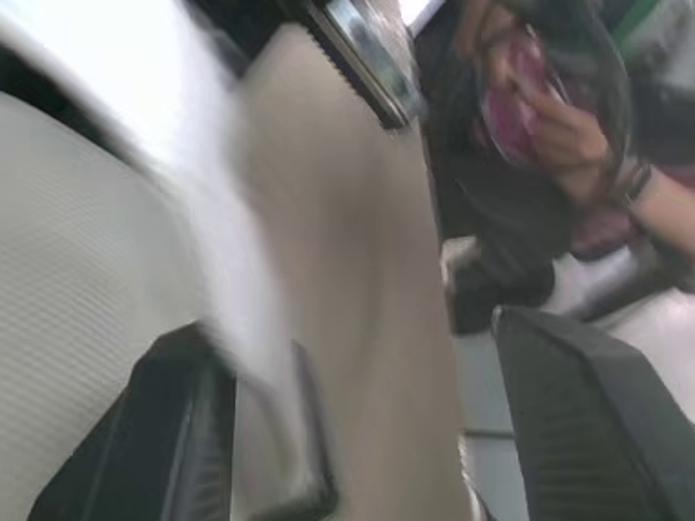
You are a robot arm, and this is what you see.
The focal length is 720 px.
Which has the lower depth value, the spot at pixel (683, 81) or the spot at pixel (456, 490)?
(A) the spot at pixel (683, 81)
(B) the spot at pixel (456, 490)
(B) the spot at pixel (456, 490)
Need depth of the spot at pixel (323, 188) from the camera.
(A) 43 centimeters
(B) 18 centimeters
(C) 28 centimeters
(C) 28 centimeters
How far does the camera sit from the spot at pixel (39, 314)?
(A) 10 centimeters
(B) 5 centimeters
(A) 10 centimeters
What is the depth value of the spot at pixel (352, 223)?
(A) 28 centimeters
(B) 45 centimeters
(A) 28 centimeters
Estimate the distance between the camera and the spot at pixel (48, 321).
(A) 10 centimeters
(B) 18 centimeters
(A) 10 centimeters
